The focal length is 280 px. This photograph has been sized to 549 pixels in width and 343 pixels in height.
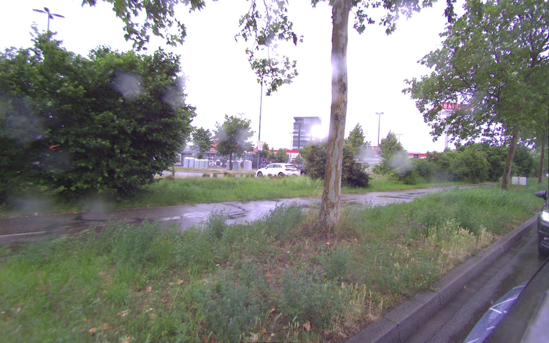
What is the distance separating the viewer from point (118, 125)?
8.03m

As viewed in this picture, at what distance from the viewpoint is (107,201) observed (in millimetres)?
8685

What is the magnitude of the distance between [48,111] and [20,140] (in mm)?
1127

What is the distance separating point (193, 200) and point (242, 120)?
92.4 feet

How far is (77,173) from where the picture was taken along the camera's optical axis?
26.5ft

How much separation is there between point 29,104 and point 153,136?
10.2 feet

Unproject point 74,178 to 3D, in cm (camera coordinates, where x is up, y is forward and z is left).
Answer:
(-28, 796, 550)

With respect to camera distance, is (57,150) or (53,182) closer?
(53,182)

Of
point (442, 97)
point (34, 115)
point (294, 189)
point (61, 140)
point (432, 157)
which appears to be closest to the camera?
point (61, 140)

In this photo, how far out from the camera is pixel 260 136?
36853 mm

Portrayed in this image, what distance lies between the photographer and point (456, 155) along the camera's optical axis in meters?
32.8

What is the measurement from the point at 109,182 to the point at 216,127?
1143 inches

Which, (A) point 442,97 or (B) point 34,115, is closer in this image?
(B) point 34,115

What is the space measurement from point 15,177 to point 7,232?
105 inches

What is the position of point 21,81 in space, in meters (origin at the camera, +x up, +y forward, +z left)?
(2.48, 8.49, 7.47)

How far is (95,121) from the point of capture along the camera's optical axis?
25.4 feet

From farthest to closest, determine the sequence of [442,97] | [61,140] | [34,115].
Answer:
[442,97], [34,115], [61,140]

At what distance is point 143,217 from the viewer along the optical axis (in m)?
7.06

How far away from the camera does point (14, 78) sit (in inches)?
306

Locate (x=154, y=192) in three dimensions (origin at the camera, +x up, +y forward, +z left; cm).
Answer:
(-86, 1038, 425)

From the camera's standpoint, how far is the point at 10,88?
7.28 m

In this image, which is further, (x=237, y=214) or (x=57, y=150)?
(x=57, y=150)

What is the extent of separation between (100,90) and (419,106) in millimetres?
14332
